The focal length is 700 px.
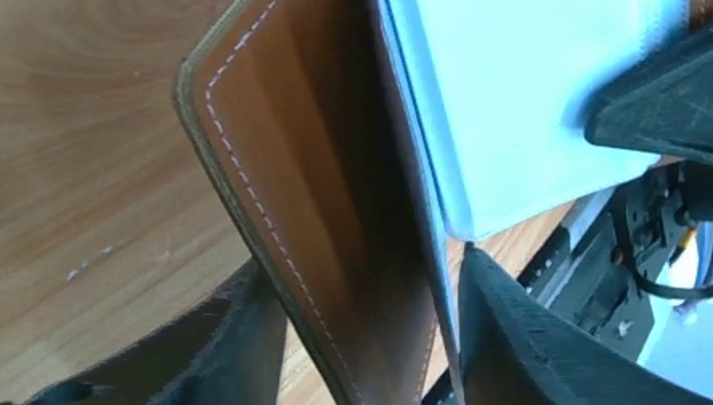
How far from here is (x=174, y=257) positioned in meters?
0.18

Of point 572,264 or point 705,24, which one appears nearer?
point 705,24

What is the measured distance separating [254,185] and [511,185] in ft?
0.31

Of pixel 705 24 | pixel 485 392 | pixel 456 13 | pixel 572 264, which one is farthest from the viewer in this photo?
pixel 572 264

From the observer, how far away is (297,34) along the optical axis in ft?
0.35

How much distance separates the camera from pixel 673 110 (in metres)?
0.17

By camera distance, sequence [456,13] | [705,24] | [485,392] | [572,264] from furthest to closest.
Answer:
1. [572,264]
2. [705,24]
3. [456,13]
4. [485,392]

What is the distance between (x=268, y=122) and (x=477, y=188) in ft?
0.28

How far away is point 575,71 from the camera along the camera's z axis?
0.16 metres

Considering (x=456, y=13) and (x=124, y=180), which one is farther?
(x=124, y=180)

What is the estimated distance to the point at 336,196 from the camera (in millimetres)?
120

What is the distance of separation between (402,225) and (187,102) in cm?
8.0

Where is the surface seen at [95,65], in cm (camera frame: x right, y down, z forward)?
(-6.0, -3.2, 16.2)

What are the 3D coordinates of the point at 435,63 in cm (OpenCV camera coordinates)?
(1.7, -3.0, 14.6)

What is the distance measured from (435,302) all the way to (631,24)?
0.08 metres

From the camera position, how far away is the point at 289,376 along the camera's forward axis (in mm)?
212

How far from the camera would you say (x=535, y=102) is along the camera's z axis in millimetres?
161

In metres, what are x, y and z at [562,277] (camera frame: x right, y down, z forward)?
(0.105, 0.038, 0.349)

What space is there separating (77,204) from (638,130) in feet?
0.44

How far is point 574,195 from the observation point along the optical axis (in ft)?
0.60

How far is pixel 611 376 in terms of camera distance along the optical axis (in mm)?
82

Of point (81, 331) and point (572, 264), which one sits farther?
point (572, 264)

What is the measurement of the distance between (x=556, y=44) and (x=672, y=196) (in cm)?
33.0
